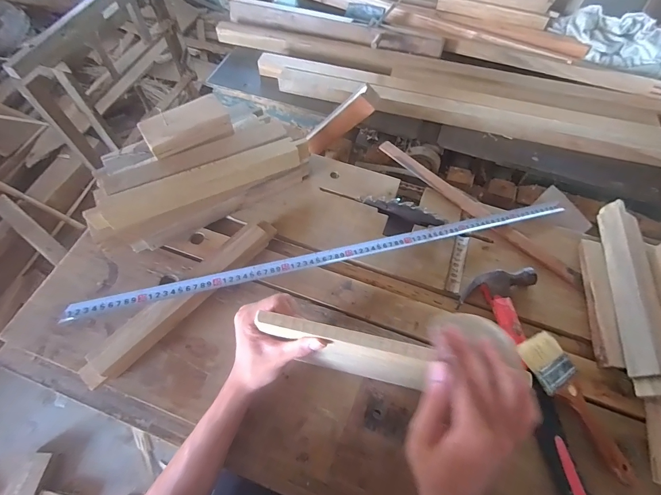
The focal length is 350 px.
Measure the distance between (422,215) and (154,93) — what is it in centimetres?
188.4

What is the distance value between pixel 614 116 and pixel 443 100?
0.391 metres

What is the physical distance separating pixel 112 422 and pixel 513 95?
1583 mm

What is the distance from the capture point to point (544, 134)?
0.782 metres

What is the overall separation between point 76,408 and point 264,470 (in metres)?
1.186

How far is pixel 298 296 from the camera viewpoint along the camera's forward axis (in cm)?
52.5

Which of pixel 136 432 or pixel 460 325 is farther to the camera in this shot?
pixel 136 432

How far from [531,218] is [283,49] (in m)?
0.756

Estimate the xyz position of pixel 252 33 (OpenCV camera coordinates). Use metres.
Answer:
(-0.212, -0.580, 0.932)

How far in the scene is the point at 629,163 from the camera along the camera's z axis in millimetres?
744

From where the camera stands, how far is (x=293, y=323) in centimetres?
34.0

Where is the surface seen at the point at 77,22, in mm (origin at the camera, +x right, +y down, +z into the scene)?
(-761, -679, 1040)

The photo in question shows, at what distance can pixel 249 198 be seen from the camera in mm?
590

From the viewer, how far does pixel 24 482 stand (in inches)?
42.19

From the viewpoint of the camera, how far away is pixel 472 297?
51.9 centimetres

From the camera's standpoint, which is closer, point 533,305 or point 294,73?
point 533,305

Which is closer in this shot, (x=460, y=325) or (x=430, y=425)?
(x=430, y=425)

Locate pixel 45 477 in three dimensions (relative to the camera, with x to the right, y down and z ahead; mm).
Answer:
(-908, 734, 1101)

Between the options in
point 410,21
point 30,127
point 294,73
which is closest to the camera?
point 294,73

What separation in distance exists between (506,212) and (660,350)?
27.7cm

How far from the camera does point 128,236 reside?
513mm

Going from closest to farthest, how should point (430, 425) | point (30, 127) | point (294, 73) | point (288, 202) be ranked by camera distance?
1. point (430, 425)
2. point (288, 202)
3. point (294, 73)
4. point (30, 127)

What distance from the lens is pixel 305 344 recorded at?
0.349 m
